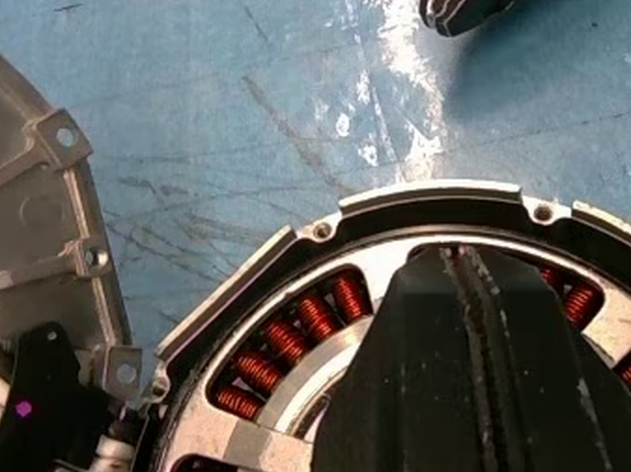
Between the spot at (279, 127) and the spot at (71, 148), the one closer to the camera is the spot at (71, 148).
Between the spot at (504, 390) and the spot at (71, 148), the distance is 3.0 inches.
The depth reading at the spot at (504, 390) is 2.6 inches.
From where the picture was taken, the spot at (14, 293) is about 4.3 inches away.
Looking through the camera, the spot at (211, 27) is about 7.8 inches away.
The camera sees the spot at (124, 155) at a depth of 7.2 inches.
